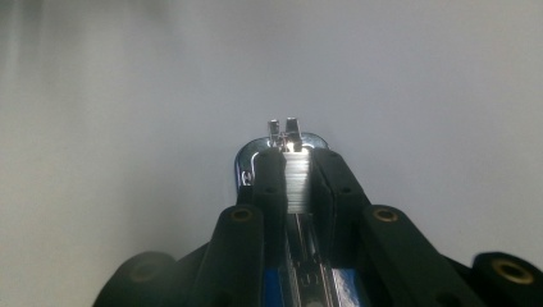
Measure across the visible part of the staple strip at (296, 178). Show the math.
Actual span: about 2.3 cm
Endpoints: (296, 152), (296, 212)
Span in the image = 212 - 152 = 60 px
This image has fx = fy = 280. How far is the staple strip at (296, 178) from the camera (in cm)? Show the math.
Distance = focal length * actual span / span in the image = 280 * 2.3 / 60 = 10.7 cm
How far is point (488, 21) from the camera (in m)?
0.212
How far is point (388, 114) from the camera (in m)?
0.181
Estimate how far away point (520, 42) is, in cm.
20.2
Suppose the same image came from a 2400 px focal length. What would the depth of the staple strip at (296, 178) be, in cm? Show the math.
Distance = focal length * actual span / span in the image = 2400 * 2.3 / 60 = 92.0 cm
